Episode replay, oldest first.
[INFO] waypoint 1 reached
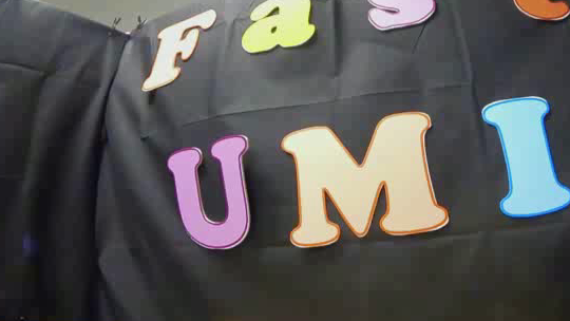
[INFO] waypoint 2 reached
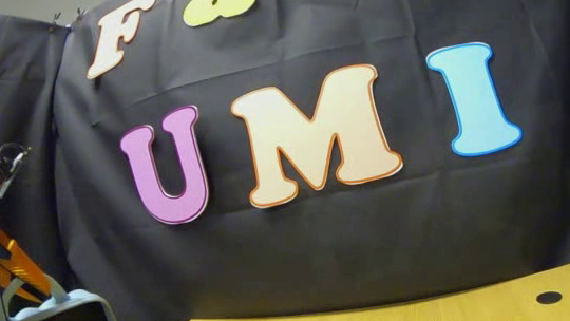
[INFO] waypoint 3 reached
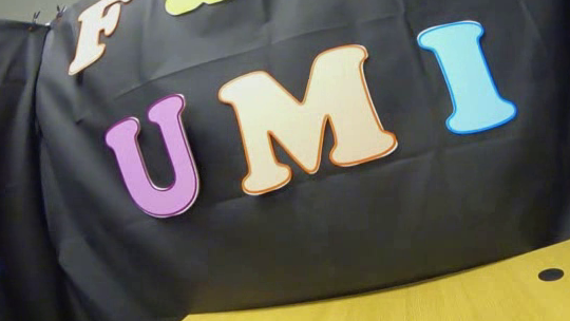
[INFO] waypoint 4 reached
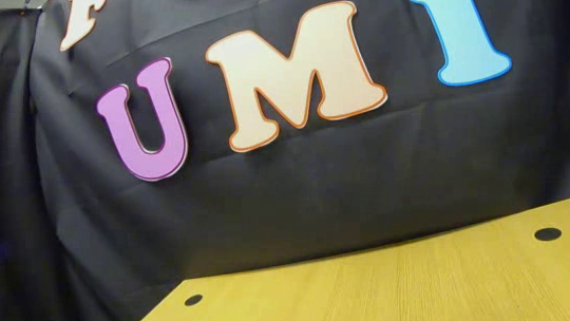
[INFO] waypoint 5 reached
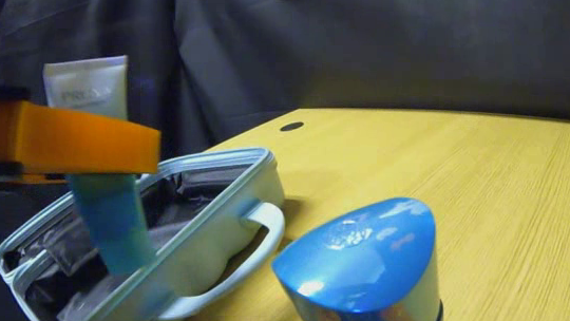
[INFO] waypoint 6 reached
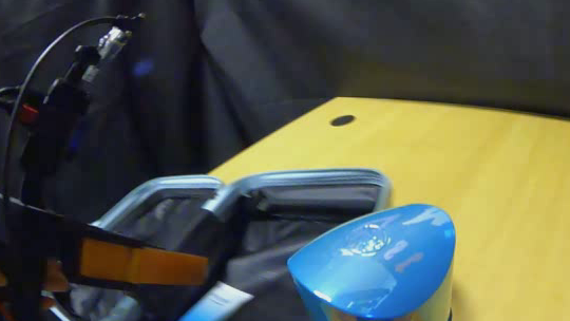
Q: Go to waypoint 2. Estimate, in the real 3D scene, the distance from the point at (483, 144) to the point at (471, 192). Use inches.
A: 5.2
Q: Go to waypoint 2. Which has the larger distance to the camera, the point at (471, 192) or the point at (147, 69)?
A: point at (147, 69)
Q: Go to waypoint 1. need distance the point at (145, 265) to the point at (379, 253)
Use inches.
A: 31.5
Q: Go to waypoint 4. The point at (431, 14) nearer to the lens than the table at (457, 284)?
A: no
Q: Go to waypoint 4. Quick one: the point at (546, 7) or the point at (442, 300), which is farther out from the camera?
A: point at (546, 7)
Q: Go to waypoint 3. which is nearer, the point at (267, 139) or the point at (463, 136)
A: point at (463, 136)
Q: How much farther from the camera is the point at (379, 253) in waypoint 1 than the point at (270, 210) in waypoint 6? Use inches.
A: 9.6
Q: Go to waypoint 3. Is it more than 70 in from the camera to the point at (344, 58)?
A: no
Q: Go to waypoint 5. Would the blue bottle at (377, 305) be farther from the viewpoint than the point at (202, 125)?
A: no
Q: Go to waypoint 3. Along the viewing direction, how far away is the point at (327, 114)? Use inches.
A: 30.3
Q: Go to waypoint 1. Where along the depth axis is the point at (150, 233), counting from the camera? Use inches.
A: 41.1
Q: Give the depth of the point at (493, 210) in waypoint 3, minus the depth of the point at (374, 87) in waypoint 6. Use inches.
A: -4.9
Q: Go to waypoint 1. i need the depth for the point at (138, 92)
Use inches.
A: 48.2
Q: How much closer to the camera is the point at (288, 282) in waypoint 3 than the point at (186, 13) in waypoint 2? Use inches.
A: 6.6
